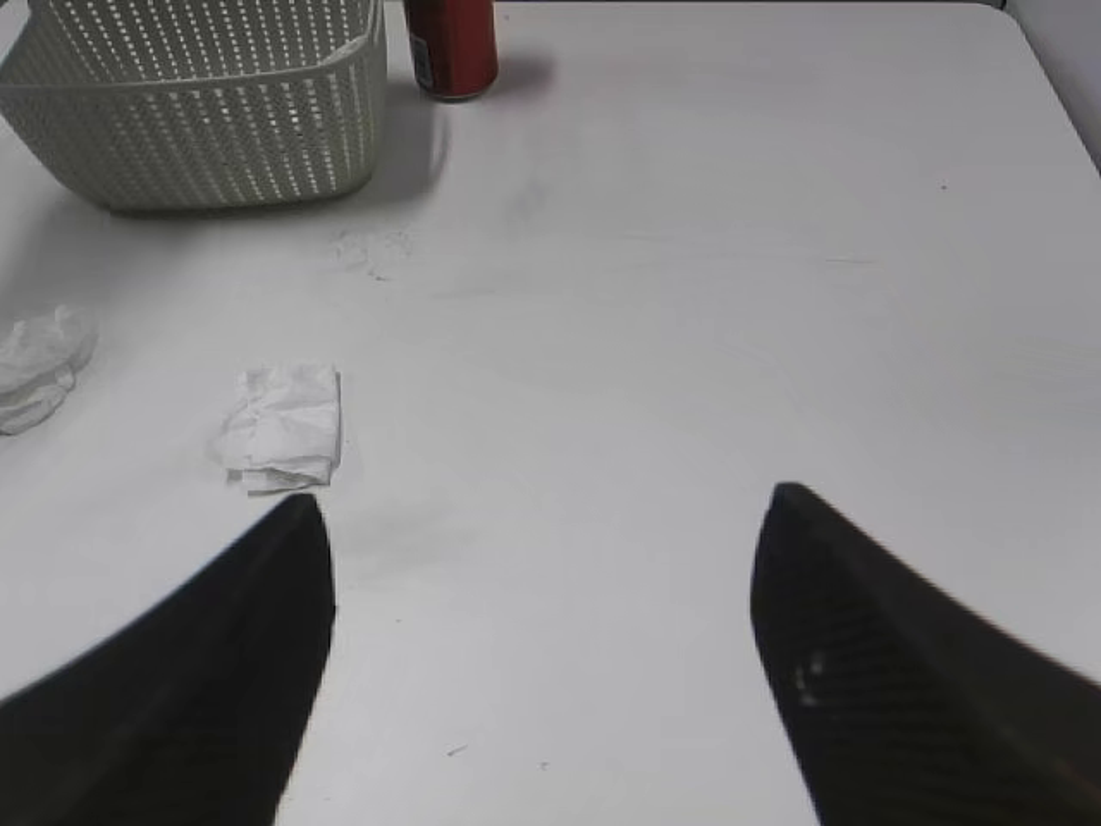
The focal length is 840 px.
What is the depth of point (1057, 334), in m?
0.409
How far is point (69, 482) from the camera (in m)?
0.374
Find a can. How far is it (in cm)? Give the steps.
Position in the image: (453, 42)
Endpoints: (411, 52), (494, 45)
Size in pixels = √((494 - 411)² + (52 - 45)²) = 83 px
Real size ≈ 5.2 cm
Depth = focal length × real size / size in pixels = 840 × 5.2 / 83 = 52.6 cm
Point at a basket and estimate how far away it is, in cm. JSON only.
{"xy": [155, 104], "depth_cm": 41.5}
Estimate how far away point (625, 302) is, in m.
0.435
